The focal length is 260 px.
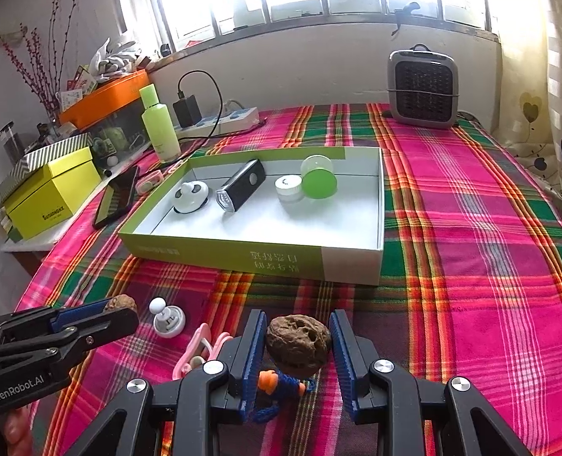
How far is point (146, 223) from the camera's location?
0.26 meters

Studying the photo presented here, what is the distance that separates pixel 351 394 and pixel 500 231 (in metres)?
0.21

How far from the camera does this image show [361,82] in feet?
1.76

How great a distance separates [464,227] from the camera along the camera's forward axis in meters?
0.19

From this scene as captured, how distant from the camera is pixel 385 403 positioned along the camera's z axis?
5.9 centimetres

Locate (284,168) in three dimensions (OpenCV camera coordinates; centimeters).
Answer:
(0.4, -6.8, 29.4)

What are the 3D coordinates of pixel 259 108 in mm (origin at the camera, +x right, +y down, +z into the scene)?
(-59, -318, 636)

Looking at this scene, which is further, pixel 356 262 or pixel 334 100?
pixel 334 100

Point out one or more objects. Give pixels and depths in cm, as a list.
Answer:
- wrinkled brown walnut (298, 345): 9.6 cm

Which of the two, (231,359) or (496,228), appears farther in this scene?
(496,228)

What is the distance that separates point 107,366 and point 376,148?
1.050 ft

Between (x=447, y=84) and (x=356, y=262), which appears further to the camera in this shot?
(x=447, y=84)

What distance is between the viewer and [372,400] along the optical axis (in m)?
0.06

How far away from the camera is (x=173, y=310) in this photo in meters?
0.17

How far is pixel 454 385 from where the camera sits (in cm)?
5.5

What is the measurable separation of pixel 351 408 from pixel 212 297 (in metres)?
0.15

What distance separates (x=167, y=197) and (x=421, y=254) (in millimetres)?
278

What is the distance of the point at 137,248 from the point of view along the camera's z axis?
0.23 meters
